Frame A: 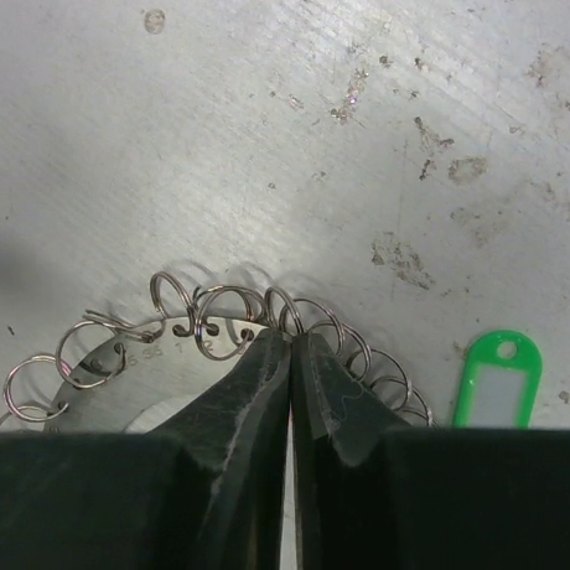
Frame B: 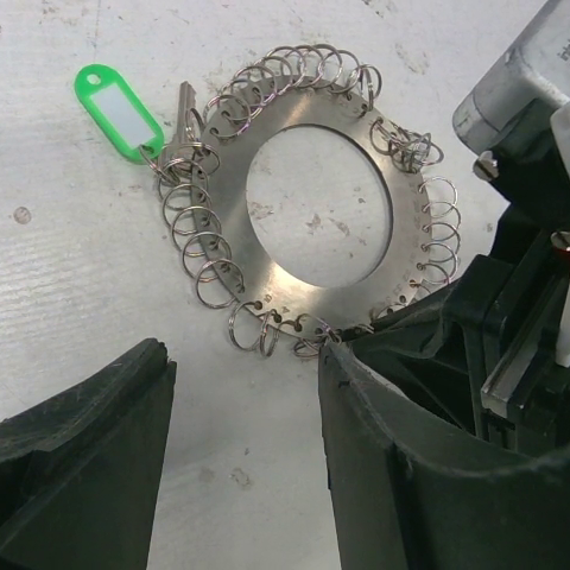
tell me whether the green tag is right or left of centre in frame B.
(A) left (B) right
(A) left
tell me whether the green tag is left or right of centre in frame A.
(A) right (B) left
(A) right
